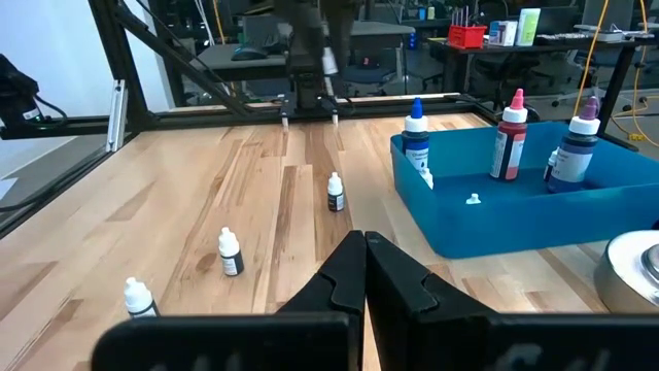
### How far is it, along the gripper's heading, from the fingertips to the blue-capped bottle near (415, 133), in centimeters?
31 centimeters

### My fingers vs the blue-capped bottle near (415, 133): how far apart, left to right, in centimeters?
right 9 centimeters

